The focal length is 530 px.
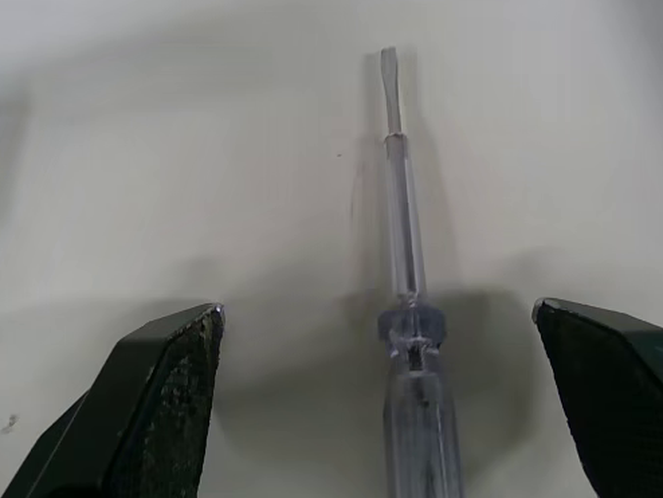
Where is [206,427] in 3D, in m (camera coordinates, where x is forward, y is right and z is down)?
(0.087, -0.021, 0.030)

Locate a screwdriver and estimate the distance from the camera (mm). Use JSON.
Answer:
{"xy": [407, 348], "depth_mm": 96}

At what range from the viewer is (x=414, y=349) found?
0.096 meters

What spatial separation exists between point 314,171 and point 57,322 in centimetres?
6.4

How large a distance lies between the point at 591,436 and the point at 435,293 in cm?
3.8

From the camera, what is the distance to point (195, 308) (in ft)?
0.344

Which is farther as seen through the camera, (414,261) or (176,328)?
(414,261)

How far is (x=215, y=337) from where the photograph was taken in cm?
9.8

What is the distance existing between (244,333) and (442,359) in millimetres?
39

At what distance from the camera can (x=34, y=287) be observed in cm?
11.3

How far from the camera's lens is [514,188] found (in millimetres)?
115

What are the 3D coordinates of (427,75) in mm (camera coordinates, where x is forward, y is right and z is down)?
(127, 23, -41)

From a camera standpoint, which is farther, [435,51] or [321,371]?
[435,51]

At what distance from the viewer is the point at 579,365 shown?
0.273 feet

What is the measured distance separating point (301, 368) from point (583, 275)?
6.1cm

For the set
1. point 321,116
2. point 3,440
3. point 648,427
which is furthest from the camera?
point 321,116

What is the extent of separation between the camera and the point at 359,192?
0.116m

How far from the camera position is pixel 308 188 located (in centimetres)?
11.7
